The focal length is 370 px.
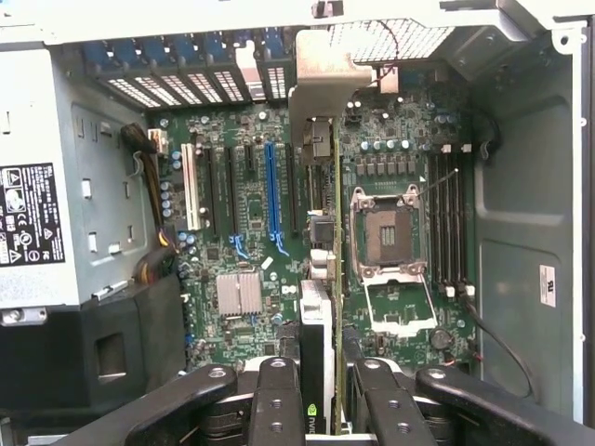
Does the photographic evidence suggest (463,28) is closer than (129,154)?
Yes

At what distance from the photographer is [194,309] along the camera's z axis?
1.259 feet

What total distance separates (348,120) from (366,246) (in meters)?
0.129

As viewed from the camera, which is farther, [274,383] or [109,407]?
[109,407]

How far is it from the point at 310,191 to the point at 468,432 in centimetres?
29.5

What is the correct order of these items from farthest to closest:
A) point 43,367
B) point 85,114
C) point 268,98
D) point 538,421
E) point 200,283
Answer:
point 200,283, point 268,98, point 85,114, point 43,367, point 538,421

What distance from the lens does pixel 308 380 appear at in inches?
4.82

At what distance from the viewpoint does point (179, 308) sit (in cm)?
35.5

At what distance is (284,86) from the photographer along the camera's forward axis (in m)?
0.321

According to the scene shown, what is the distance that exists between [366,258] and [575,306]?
18.0cm

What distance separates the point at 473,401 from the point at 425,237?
1.002 ft

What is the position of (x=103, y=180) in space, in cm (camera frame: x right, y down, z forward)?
(-14.9, -3.6, 28.0)

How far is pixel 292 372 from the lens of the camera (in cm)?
10.3

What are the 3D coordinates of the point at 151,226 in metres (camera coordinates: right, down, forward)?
(-0.145, -0.001, 0.363)

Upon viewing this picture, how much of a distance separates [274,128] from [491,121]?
0.204 m

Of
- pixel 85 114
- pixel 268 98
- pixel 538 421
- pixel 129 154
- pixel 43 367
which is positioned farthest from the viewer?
pixel 268 98

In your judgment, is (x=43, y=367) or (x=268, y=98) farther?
(x=268, y=98)

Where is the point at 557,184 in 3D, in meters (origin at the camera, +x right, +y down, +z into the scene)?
(0.185, -0.031, 0.257)

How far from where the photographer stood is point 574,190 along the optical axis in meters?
0.228

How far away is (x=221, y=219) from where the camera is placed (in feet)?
1.234

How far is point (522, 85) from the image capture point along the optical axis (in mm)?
286

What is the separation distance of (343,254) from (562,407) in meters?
0.211

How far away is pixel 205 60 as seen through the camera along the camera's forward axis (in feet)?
0.852
